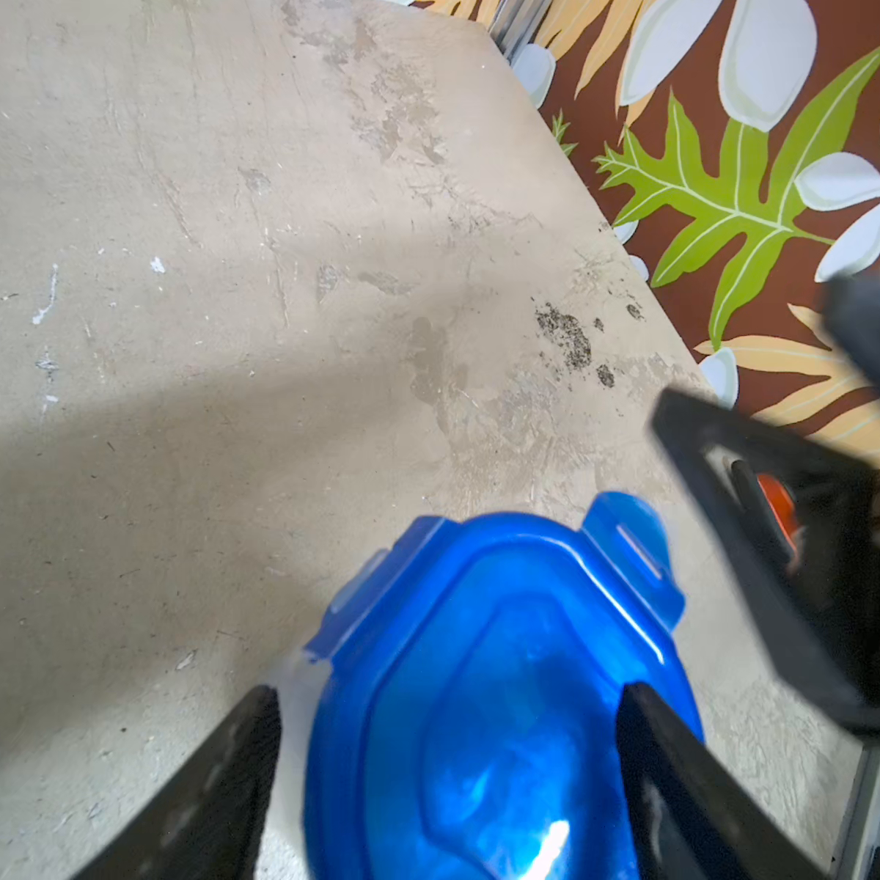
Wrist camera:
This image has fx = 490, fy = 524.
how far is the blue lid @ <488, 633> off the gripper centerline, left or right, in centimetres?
right by 0.7
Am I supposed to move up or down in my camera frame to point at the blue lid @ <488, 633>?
up
